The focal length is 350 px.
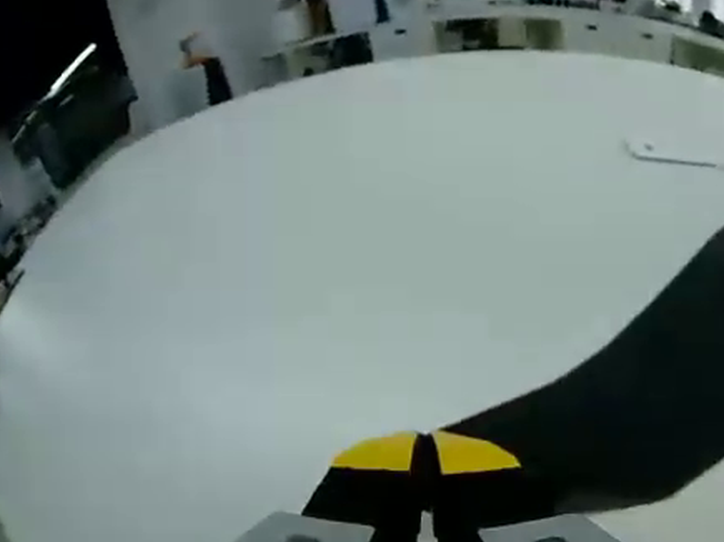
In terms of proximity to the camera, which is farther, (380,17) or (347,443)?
(380,17)

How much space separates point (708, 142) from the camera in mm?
289

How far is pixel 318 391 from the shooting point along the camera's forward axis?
0.21m

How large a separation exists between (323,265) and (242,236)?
0.12 metres

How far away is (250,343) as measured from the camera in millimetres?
253

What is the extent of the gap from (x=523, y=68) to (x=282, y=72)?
7.347 ft

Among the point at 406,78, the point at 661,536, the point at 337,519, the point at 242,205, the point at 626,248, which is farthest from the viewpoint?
the point at 406,78

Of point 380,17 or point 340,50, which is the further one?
point 340,50

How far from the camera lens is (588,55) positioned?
0.64 meters

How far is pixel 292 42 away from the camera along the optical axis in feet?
6.44

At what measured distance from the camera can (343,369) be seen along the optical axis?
8.55 inches

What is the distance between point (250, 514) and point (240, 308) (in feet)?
0.54

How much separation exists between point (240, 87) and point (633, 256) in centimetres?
260.5

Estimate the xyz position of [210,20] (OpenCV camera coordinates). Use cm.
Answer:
(-111.1, -166.6, 178.5)

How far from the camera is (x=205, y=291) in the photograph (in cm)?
31.4

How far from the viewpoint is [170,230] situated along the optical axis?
43.5 centimetres

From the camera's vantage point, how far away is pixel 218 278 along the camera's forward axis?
0.32m

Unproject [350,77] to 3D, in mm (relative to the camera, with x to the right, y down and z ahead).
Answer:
(-44, -467, 766)

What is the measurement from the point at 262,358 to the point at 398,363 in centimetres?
10.0

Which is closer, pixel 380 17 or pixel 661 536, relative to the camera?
pixel 661 536

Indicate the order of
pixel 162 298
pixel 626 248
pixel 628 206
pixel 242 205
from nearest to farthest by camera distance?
pixel 626 248, pixel 628 206, pixel 162 298, pixel 242 205

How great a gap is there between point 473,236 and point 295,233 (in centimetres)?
16.6

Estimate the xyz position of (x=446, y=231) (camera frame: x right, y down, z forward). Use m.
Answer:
(0.069, -0.032, 0.281)
